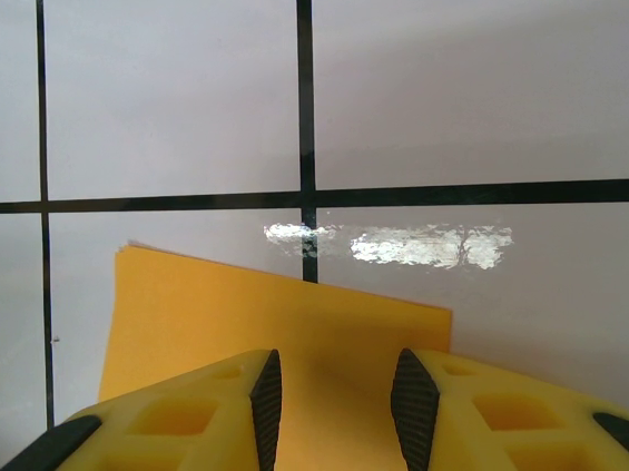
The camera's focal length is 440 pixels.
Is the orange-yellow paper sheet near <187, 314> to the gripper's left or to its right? Left, I think.
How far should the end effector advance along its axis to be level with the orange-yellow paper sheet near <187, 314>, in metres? About 0.024 m along the axis.
